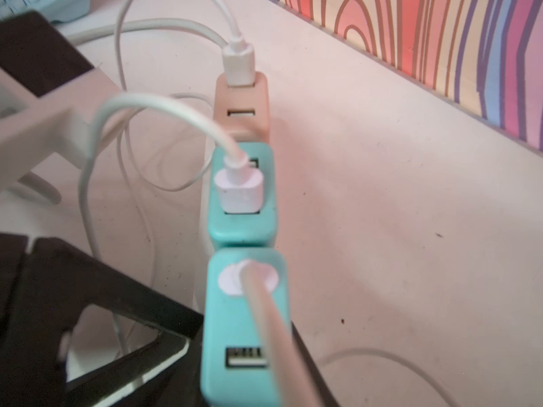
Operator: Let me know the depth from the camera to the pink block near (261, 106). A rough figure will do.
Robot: 11 centimeters.
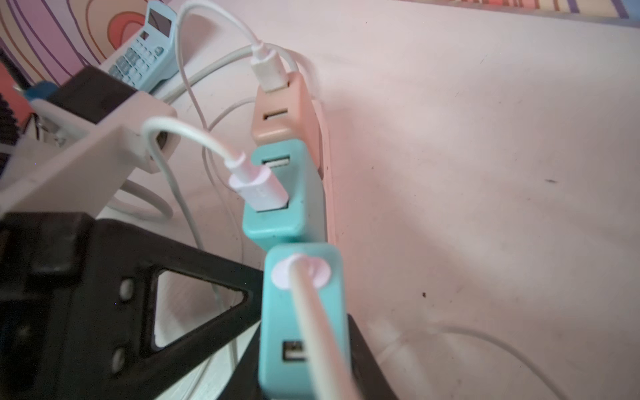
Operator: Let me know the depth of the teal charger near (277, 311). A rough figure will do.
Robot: 7 centimeters.
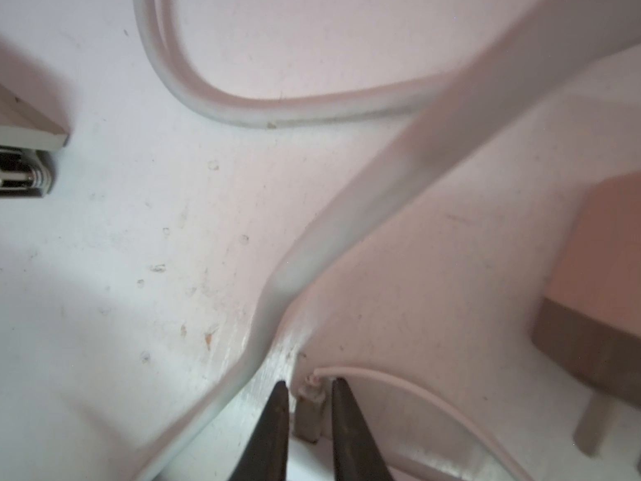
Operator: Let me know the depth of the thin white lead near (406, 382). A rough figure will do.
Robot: 9 centimeters.
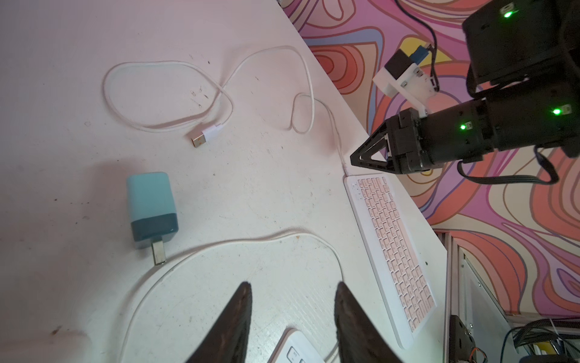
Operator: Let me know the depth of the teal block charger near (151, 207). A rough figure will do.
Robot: 14 centimeters.
